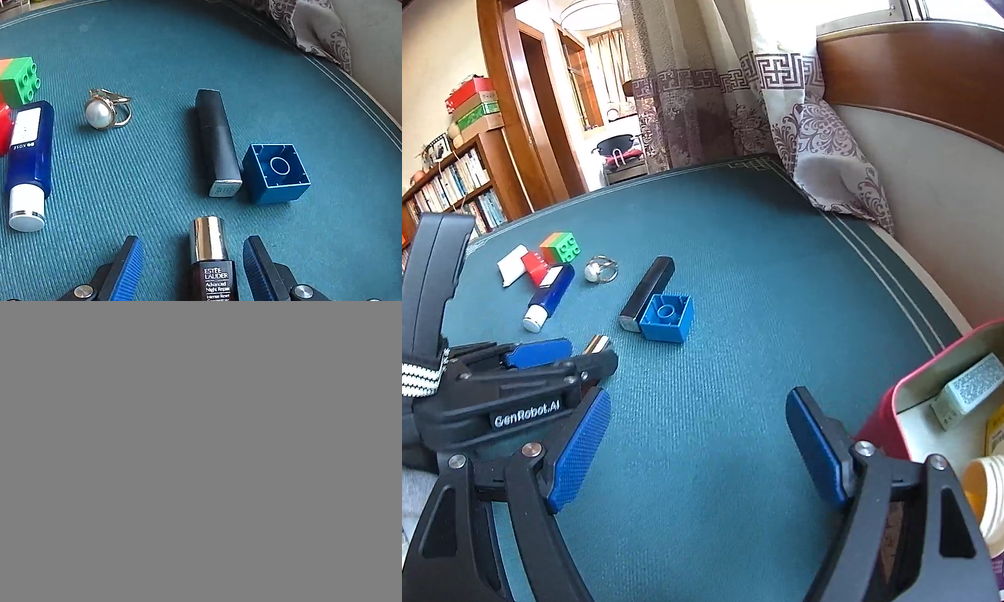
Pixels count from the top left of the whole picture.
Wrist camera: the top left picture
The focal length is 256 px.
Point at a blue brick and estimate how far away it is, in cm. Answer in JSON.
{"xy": [277, 173], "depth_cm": 14.0}
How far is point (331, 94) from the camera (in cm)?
24.3
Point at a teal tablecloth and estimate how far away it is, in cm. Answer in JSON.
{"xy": [154, 36], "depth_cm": 25.6}
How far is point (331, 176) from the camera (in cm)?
17.3
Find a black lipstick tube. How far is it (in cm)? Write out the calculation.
Location: (218, 140)
Edges: (199, 146), (232, 139)
Span in the image = √((232 − 199)² + (146 − 139)²) = 34 px
Physical span ≈ 2.1 cm
Depth = focal length × physical span ÷ span in the image = 256 × 2.1 ÷ 34 = 15.8 cm
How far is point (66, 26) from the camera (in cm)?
25.8
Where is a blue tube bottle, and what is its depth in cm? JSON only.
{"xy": [29, 152], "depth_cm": 12.4}
